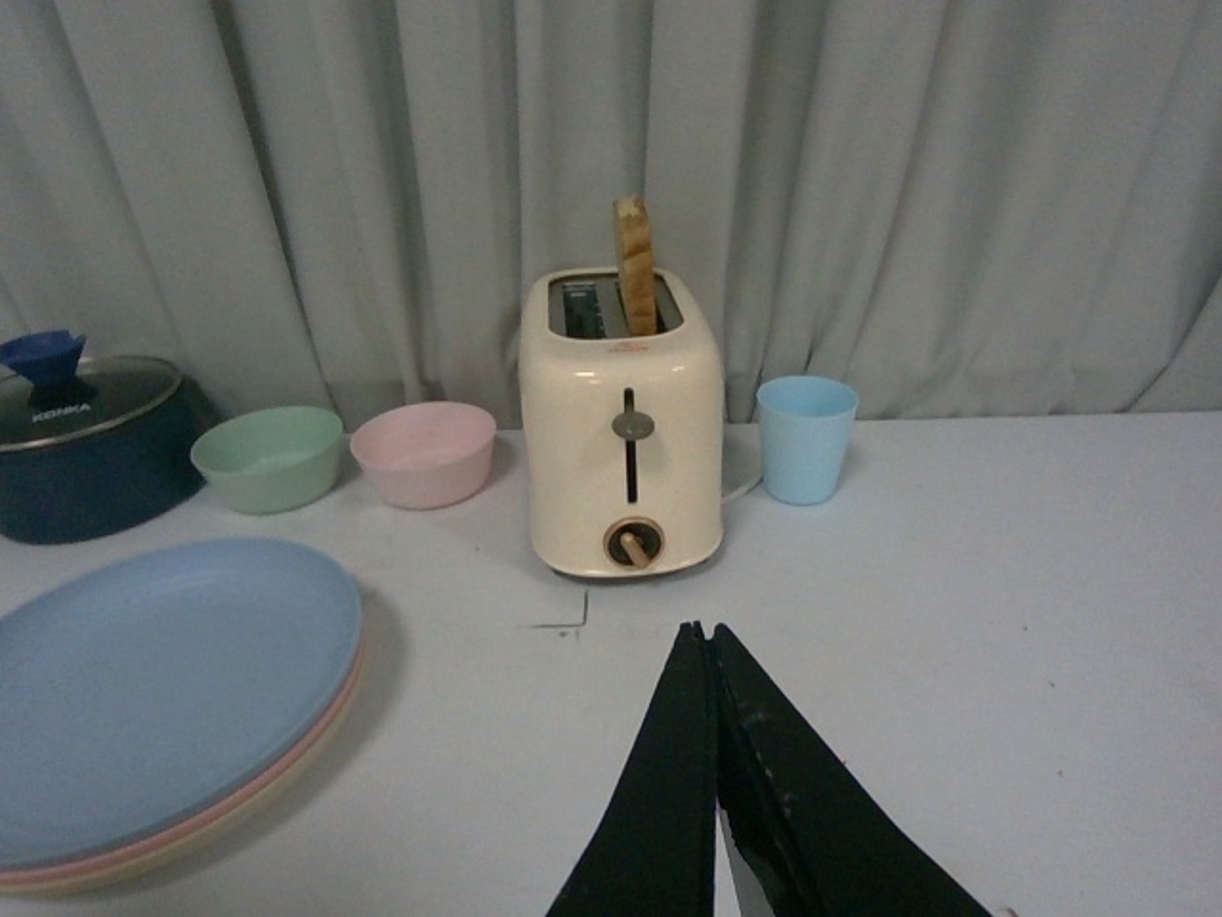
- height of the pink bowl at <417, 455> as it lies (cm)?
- I'd say 4.1 centimetres.
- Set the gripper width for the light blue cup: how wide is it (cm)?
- Looks like 6.6 centimetres.
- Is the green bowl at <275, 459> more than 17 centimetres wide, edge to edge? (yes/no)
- no
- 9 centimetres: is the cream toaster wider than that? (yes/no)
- yes
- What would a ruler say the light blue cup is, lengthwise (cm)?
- My estimate is 10.6 centimetres.
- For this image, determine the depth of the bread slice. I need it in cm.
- The bread slice sits about 49.0 centimetres away.
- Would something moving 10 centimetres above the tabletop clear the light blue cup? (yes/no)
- yes
